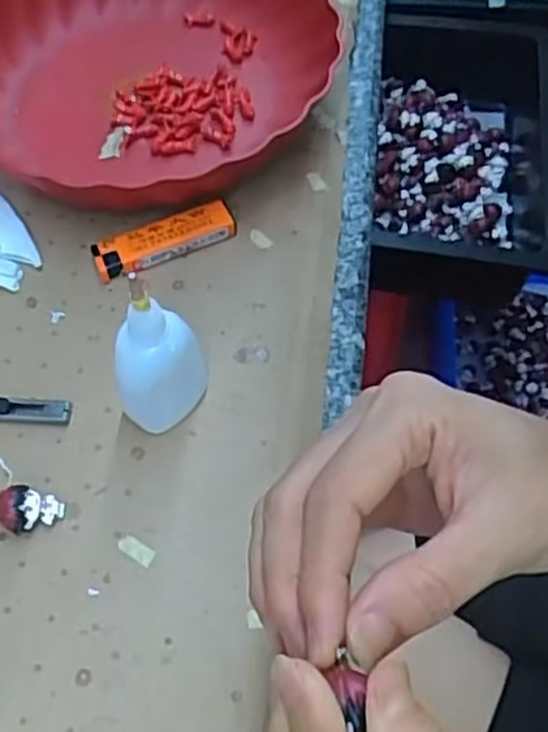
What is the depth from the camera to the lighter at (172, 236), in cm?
43.5
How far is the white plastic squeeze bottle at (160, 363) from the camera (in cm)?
35.0
